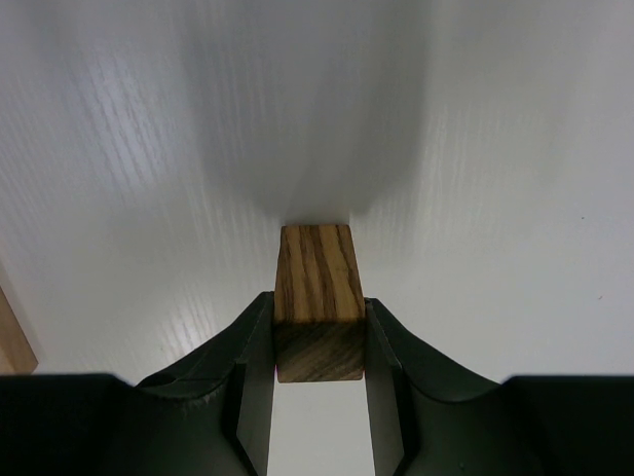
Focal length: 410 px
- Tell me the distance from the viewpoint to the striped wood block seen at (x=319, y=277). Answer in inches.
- It's about 5.6 in away.
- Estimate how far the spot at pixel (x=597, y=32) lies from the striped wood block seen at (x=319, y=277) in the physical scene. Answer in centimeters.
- I get 12.6 cm.
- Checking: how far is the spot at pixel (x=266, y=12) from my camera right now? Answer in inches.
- Close to 5.2 in.
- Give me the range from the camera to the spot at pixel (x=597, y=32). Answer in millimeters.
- Approximately 135 mm.
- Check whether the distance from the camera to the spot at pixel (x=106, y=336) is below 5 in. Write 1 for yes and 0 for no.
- 0
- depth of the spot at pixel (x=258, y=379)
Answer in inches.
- 3.4 in or so.
